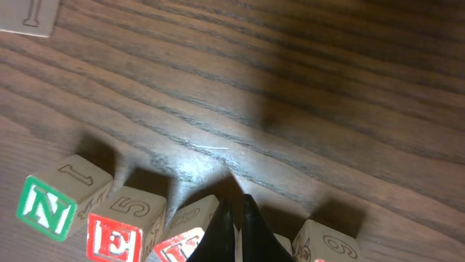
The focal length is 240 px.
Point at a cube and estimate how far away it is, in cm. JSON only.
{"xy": [322, 244], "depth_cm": 11.5}
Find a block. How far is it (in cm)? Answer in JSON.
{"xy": [65, 189], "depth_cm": 12.1}
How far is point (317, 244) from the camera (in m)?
0.115
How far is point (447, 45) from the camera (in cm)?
10.3
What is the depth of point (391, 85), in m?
0.110
